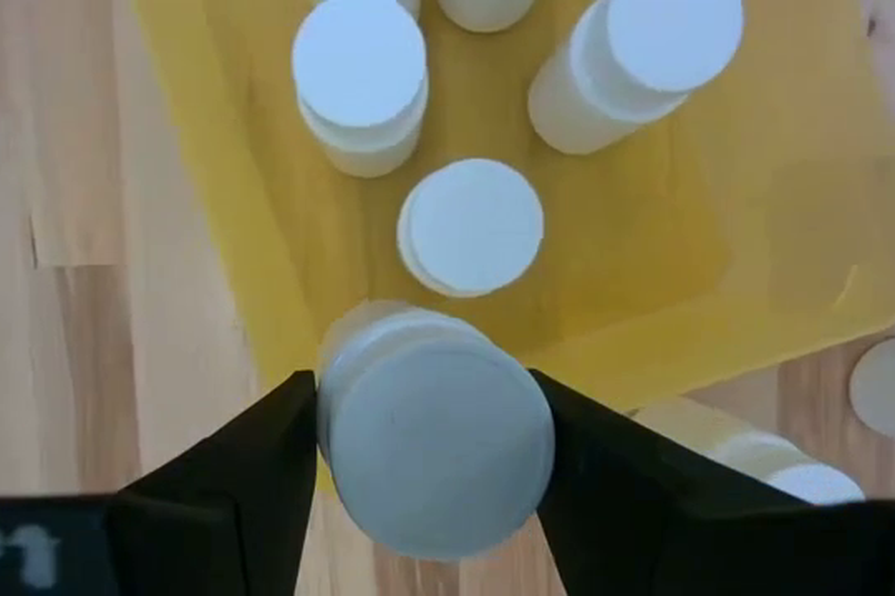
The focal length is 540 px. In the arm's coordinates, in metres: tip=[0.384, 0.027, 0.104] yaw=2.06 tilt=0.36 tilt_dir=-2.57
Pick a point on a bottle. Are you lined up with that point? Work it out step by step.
Bottle: pixel (360, 67)
Where the gripper would land: (423, 397)
Gap right in the image ≈ -0.014 m
Gap up in the image ≈ 0.082 m
Image right, in the arm's axes = (cos(yaw), sin(yaw)) = (cos(2.06), sin(2.06)) = (-0.470, 0.883)
Image up, in the arm's axes = (-sin(yaw), cos(yaw)) = (-0.883, -0.470)
Move = gap right * image right + gap up * image up = -0.014 * (-0.470, 0.883) + 0.082 * (-0.883, -0.470) = (-0.066, -0.051) m
New position = tip + move = (0.384, 0.027) + (-0.066, -0.051) = (0.318, -0.024) m
Distance to move = sqrt((-0.066)^2 + (-0.051)^2) = 0.083 m
Lined up (within 0.02 m)? 0.083 >= 0.02, so no
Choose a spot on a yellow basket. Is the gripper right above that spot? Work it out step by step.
Yellow basket: pixel (713, 267)
Where the gripper would land: (423, 397)
Gap right in the image ≈ 0.123 m
Gap up in the image ≈ 0.035 m
Image right, in the arm's axes = (cos(yaw), sin(yaw)) = (cos(2.06), sin(2.06)) = (-0.470, 0.883)
Image up, in the arm's axes = (-sin(yaw), cos(yaw)) = (-0.883, -0.470)
Move = gap right * image right + gap up * image up = 0.123 * (-0.470, 0.883) + 0.035 * (-0.883, -0.470) = (-0.089, 0.092) m
New position = tip + move = (0.384, 0.027) + (-0.089, 0.092) = (0.295, 0.119) m
Distance to move = sqrt((-0.089)^2 + 0.092^2) = 0.128 m
Lined up (within 0.02 m)? 0.128 >= 0.02, so no
